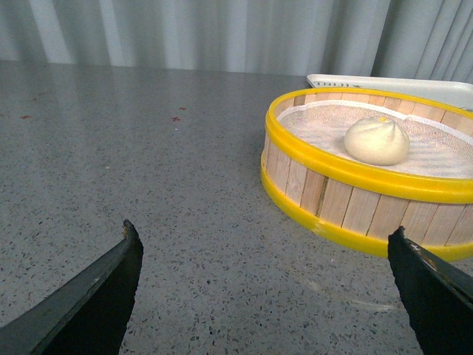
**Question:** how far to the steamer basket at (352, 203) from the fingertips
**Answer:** 12.4 cm

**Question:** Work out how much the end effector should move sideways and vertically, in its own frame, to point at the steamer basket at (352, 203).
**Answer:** right by 7.1 cm, down by 4.5 cm

